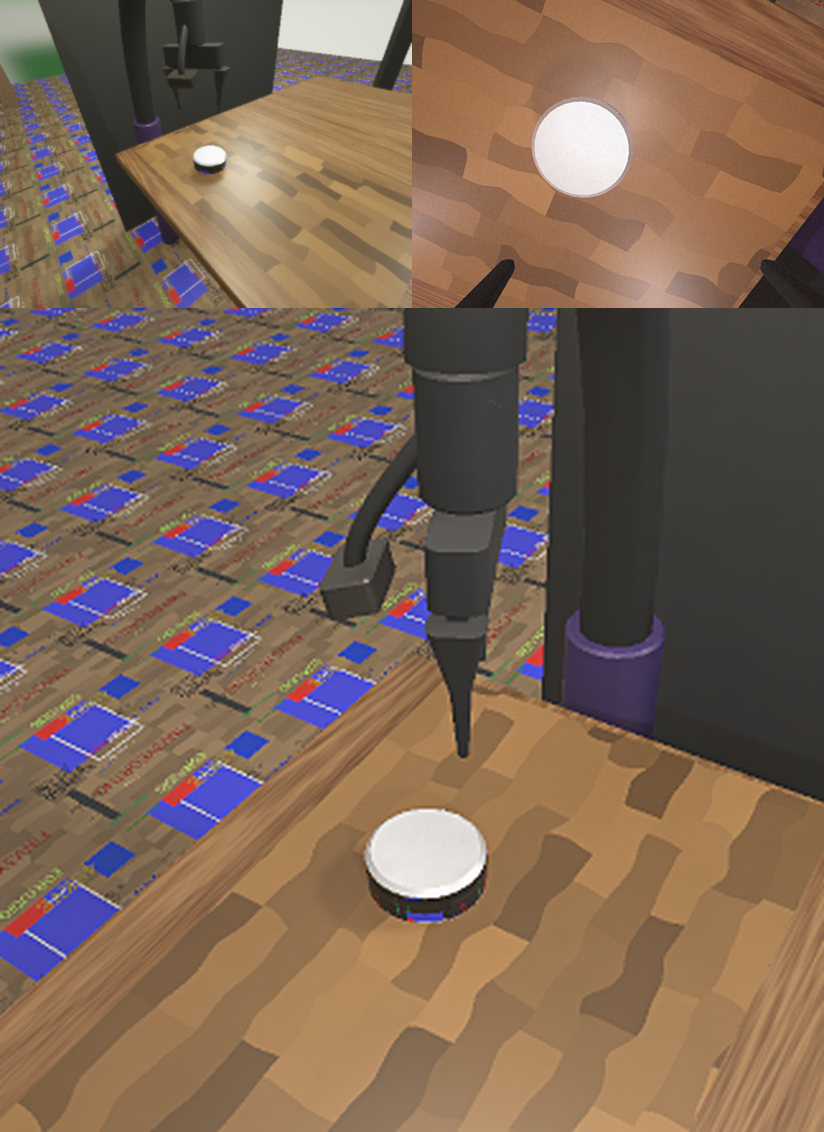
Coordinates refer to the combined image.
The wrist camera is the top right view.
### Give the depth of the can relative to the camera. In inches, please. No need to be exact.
Roughly 7 inches from the viewpoint.

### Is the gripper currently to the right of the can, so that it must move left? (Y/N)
Y

